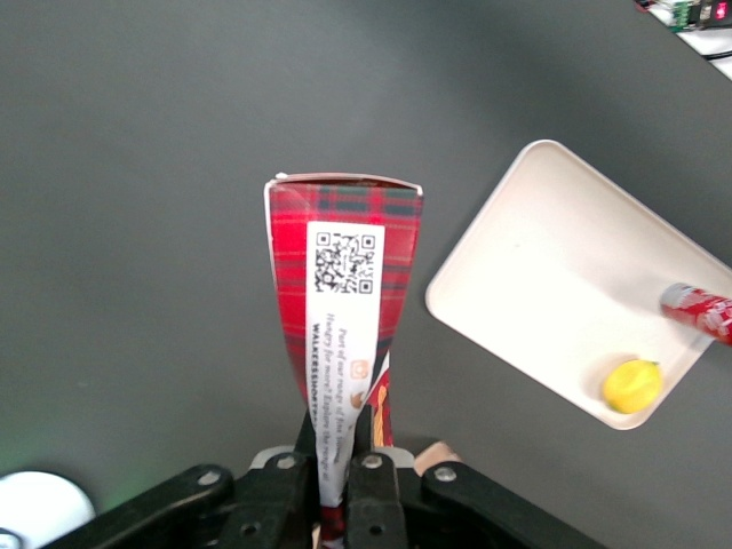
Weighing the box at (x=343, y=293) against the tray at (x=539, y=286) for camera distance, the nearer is the box.
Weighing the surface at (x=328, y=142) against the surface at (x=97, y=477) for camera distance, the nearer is the surface at (x=328, y=142).
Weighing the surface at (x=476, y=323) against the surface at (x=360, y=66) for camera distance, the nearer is the surface at (x=360, y=66).
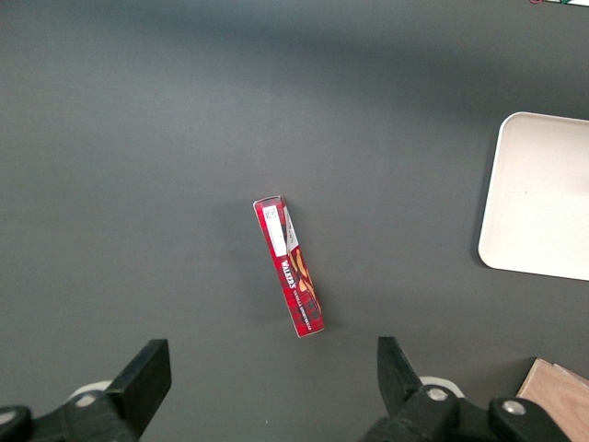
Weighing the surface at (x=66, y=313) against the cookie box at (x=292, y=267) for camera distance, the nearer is the cookie box at (x=292, y=267).
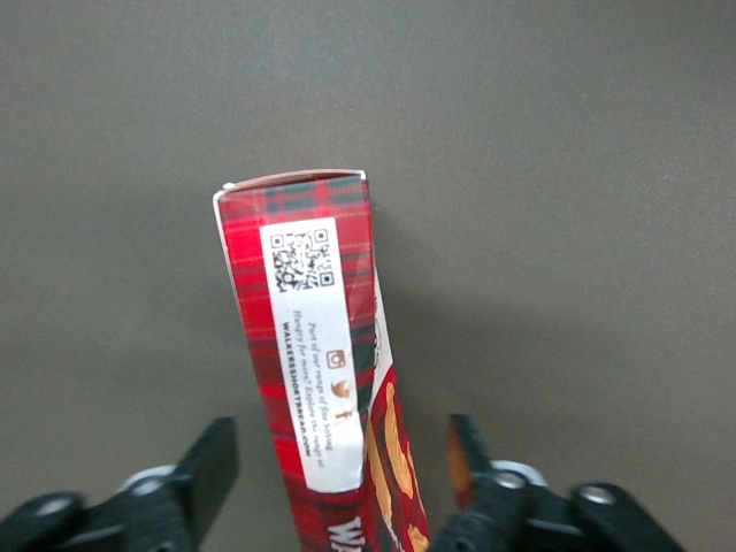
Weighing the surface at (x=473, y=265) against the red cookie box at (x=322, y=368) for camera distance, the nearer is the red cookie box at (x=322, y=368).
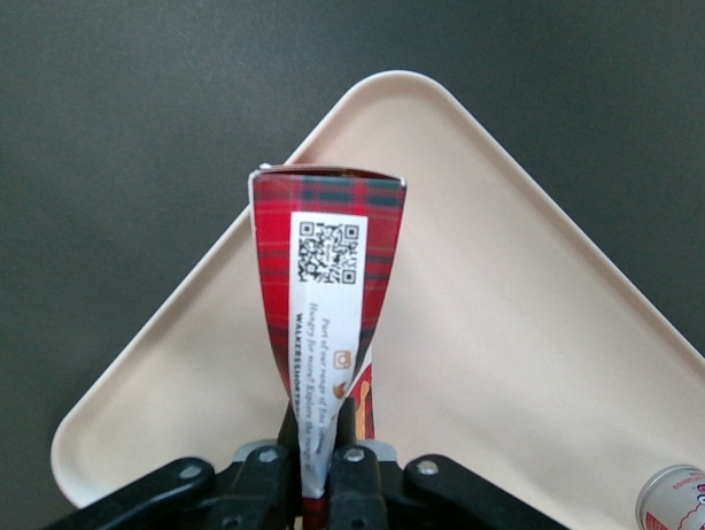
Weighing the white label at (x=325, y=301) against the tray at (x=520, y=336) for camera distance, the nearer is the white label.
